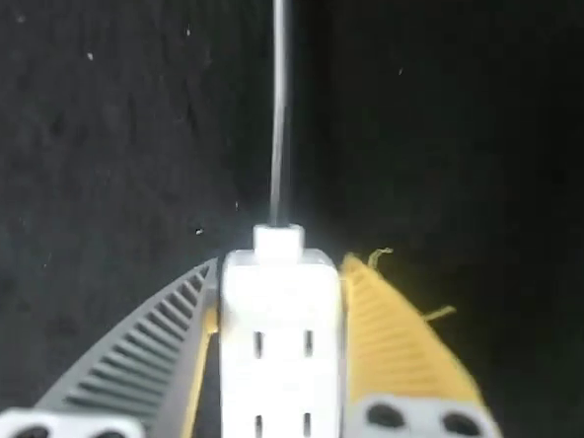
Between the point at <88, 365> and the point at <339, 188>, which is at greater depth? Answer in a sentence.
Answer: Between the point at <339, 188> and the point at <88, 365>, the one that lies farther from the camera is the point at <339, 188>.
Which is further off, the point at <261, 257> or the point at <374, 342>? Answer in a sentence.
Answer: Comparing the point at <261, 257> with the point at <374, 342>, the object at greater depth is the point at <261, 257>.
distance from camera to the point at <69, 127> (metres)? Answer in a sentence.
Answer: The distance from the camera to the point at <69, 127> is 0.13 m.
Looking at this photo, what's the depth of the point at <570, 110> (metres)? Answer in a sentence.
Answer: The point at <570, 110> is at a depth of 0.14 m.
I want to know how far the point at <146, 244> is from the camera. (Unit: metres) Answer in a sentence.
Answer: The distance from the camera to the point at <146, 244> is 0.15 m.
What's the as-the-crow-flies distance from the point at <88, 365> to the point at <374, 342> (metres)? Answer in a sentence.
Answer: The 3D distance between the point at <88, 365> and the point at <374, 342> comes to 0.06 m.
